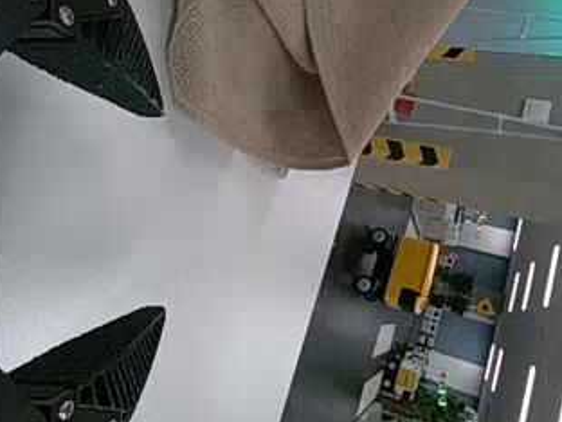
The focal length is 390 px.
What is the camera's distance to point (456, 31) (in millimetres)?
2221

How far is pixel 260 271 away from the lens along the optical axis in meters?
0.411

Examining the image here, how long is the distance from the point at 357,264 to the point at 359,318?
1.094 m

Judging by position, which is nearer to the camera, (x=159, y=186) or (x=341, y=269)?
(x=159, y=186)

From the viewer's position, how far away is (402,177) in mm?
2483

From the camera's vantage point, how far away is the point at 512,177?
193.4 centimetres

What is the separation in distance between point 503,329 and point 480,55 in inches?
489.43

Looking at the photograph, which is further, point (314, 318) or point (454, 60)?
point (314, 318)

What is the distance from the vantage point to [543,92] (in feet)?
6.293

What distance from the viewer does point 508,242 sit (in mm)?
12850

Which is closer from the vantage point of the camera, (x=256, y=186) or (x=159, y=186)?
(x=159, y=186)

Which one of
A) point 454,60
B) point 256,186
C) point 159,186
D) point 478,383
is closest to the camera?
point 159,186

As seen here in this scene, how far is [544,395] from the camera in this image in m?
6.042

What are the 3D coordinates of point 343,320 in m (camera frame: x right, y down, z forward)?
(0.664, 1.154, 4.100)

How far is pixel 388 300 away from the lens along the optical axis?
12.898 feet

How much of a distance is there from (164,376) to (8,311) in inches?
5.50

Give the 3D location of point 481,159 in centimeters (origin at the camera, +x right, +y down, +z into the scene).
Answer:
(105.5, -27.0, 195.9)

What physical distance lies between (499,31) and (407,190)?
1.117m

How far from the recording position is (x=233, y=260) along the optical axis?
0.366 meters

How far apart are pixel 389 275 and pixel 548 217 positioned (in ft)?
6.472

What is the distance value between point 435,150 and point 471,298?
13.700m

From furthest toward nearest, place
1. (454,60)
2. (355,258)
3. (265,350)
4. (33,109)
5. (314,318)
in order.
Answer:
(355,258), (314,318), (454,60), (265,350), (33,109)

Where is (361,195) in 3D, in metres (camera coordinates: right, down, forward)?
(0.767, -0.146, 3.671)
